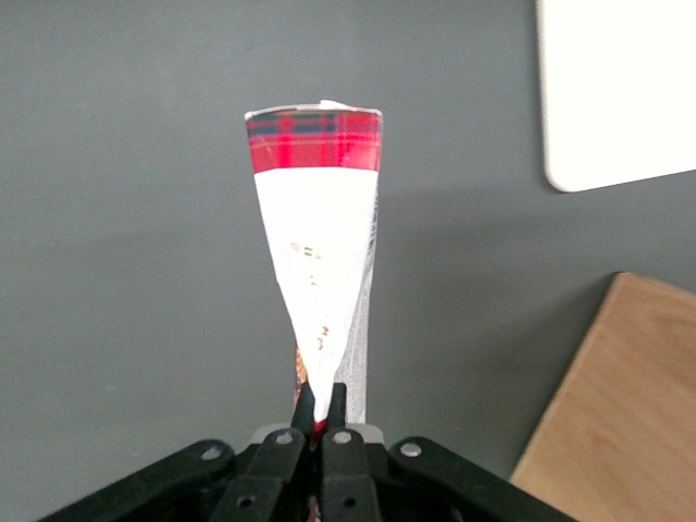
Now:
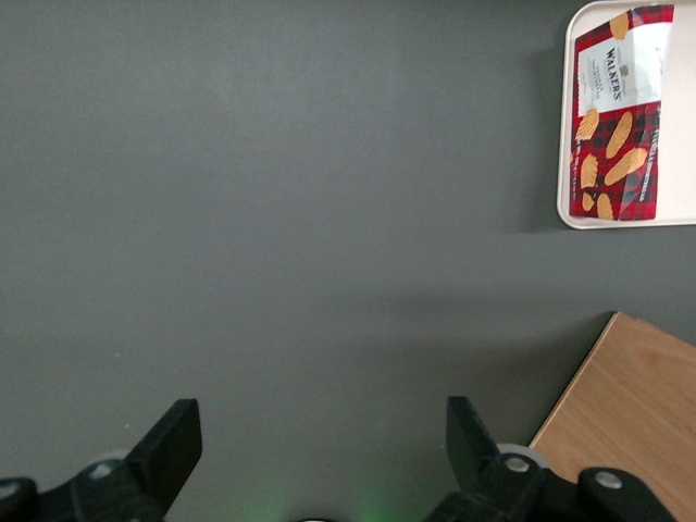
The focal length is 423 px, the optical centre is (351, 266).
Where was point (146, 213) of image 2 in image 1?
[109, 241]
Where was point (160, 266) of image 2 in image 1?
[135, 294]
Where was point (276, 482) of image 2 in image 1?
hidden
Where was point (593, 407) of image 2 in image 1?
[606, 375]
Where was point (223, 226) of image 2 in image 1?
[194, 243]
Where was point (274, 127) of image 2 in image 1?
[230, 128]
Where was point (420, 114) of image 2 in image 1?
[387, 91]
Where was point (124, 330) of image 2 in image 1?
[110, 364]
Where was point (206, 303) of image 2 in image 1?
[190, 325]
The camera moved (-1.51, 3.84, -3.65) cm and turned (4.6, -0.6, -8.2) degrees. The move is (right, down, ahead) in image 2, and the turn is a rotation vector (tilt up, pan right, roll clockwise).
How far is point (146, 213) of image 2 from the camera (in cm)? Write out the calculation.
Match in image 1: (109, 241)
Lens distortion: small
Corrected for the turn = (109, 241) rotated by (-4.6, 0.6, 8.2) degrees = (120, 241)
Disparity in y = 241 - 213 = 28 px
Pixels from centre = 241 - 266 = -25 px
Depth = (focal length · move down - pixels from centre · move ahead) / disparity = (423 · 3.84 - (-25) · (-3.65)) / 28 = (1624.32 - 91.25) / 28 = 1533.07 / 28 = 54.8 cm
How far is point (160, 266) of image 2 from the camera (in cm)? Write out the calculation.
Match in image 1: (135, 294)
Lens distortion: small
Corrected for the turn = (135, 294) rotated by (-4.6, 0.6, 8.2) degrees = (135, 297)
Disparity in y = 297 - 266 = 31 px
Pixels from centre = 297 - 266 = 31 px
Depth = (focal length · move down - pixels from centre · move ahead) / disparity = (423 · 3.84 - 31 · (-3.65)) / 31 = (1624.32 - (-113.15)) / 31 = 1737.47 / 31 = 56.0 cm
